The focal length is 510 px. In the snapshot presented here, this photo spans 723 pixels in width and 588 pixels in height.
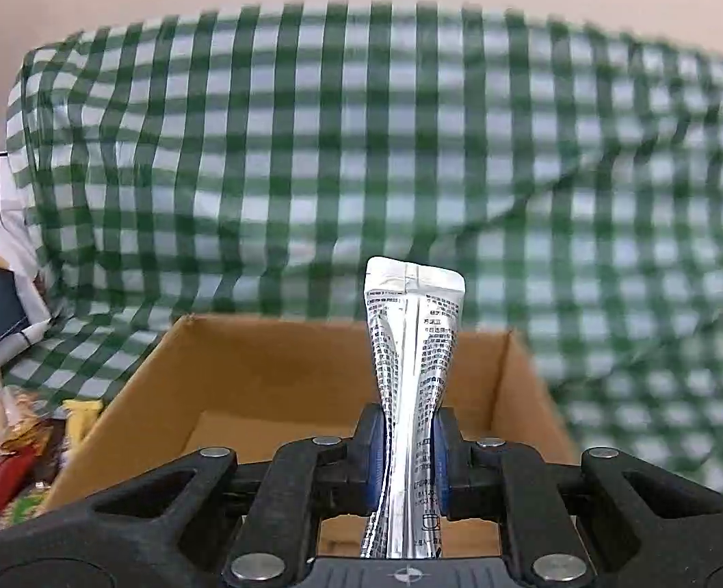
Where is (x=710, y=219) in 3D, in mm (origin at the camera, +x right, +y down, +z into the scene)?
(490, -108, 597)

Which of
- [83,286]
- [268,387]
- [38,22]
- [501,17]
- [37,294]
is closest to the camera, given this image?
[268,387]

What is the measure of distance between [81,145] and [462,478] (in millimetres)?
710

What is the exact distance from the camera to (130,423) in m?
0.318

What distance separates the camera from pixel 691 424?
0.474m

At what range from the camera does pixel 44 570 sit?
50 millimetres

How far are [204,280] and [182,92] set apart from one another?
0.261 m

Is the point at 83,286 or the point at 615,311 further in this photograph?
the point at 83,286

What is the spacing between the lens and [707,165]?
1.942ft

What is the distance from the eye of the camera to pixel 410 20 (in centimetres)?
61.4

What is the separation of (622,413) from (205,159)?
0.597 metres

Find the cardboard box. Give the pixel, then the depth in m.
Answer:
(339, 387), 0.429 m

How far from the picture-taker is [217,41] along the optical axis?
2.068 feet

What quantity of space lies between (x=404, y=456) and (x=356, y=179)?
55.6 centimetres

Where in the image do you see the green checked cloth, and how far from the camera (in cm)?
(484, 146), 61.7 cm

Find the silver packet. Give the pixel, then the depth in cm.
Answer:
(412, 380), 12.5 cm

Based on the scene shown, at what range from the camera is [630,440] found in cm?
46.0

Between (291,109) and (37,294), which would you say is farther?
(291,109)

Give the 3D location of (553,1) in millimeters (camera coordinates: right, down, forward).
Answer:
(285, -454, 658)

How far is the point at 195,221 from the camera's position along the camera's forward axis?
2.046 ft
